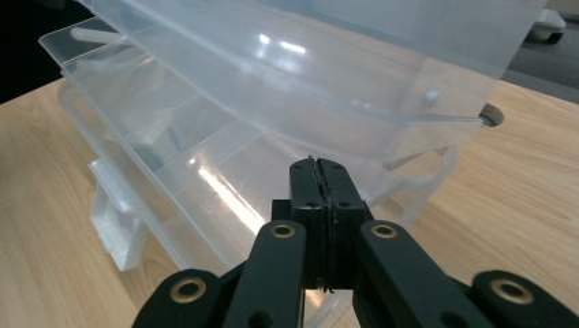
the spot at pixel x=336, y=201 range from camera: 3.3 inches
depth at the spot at pixel x=544, y=207: 10.7 inches
shallower of the spot at pixel x=342, y=167 and the spot at pixel x=135, y=194: The spot at pixel x=342, y=167
depth reading for the spot at pixel x=350, y=196: 3.4 inches
viewer distance to the spot at pixel x=301, y=242: 2.6 inches
distance from camera to the spot at pixel x=135, y=243: 8.1 inches
